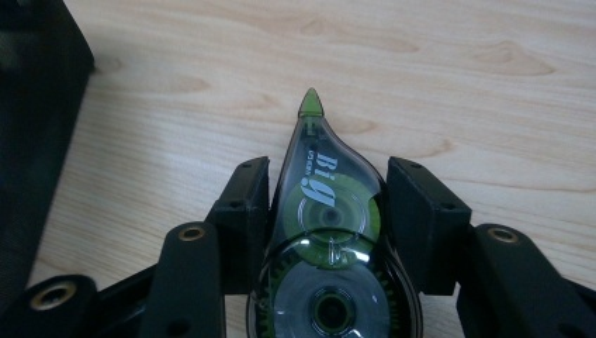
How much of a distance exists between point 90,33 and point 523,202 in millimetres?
233

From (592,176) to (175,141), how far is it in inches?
6.92

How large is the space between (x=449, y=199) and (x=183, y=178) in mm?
100

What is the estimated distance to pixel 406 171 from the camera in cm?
8.8

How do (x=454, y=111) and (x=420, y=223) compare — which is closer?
(x=420, y=223)

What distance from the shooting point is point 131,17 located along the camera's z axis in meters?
0.181

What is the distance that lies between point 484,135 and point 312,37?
0.329 feet

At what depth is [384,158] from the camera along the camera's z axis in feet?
0.426

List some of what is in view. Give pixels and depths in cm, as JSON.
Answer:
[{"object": "correction tape dispenser", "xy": [326, 238], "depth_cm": 7.7}]

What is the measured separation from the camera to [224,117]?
142 millimetres

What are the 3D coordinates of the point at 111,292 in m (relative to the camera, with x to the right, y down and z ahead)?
(-0.037, 0.025, 0.060)

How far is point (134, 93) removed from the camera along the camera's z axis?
151mm

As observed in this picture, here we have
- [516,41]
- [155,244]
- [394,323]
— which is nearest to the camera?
[394,323]

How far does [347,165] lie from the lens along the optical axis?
88mm

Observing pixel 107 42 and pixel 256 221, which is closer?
pixel 256 221

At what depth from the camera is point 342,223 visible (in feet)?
0.260

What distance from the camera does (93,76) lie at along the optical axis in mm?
157

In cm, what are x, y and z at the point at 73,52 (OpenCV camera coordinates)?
(-9.3, -4.8, 12.6)
